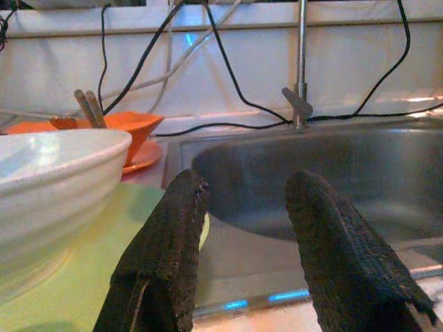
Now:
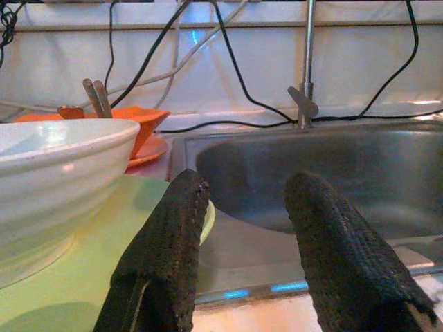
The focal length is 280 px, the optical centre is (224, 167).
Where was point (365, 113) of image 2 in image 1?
[359, 112]
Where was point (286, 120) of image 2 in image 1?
[281, 120]
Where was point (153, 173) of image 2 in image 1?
[149, 179]
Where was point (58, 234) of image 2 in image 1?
[52, 251]
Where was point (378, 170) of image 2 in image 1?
[374, 168]
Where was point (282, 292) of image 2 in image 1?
[277, 301]
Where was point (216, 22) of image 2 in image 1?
[208, 24]
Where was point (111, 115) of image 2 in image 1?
[104, 125]
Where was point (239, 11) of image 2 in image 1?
[231, 13]
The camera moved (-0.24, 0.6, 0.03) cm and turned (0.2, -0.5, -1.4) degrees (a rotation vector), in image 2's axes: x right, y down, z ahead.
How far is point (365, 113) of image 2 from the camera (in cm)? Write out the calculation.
In image 1: (359, 112)
Lens distortion: small
Without the rotation = (359, 112) rotated by (-0.2, 0.5, 1.4) degrees = (363, 116)
Shift in y = 116 − 113 = 3 px, too small to triangulate
Depth by eye ≈ 60.3 cm
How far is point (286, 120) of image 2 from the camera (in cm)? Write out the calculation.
In image 1: (281, 120)
Lens distortion: small
Without the rotation = (281, 120) rotated by (-0.2, 0.5, 1.4) degrees = (285, 122)
Shift in y = 122 − 120 = 2 px, too small to triangulate
Depth by eye ≈ 56.9 cm
